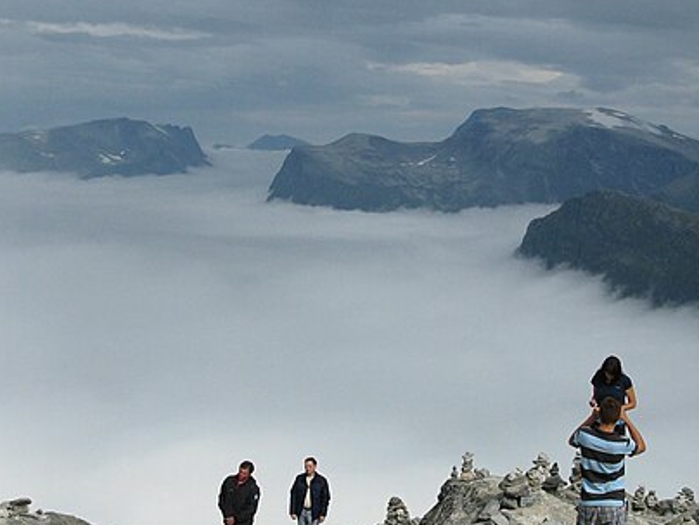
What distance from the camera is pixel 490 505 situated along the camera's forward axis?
90.7 ft

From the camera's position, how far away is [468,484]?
31.8 metres

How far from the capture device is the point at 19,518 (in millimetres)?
24998

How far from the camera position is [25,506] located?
26396mm

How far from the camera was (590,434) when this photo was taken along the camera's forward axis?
1566 cm

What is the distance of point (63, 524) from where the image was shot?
26486 mm

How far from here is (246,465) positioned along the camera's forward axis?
82.4 ft

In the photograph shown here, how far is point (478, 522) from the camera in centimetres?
2652
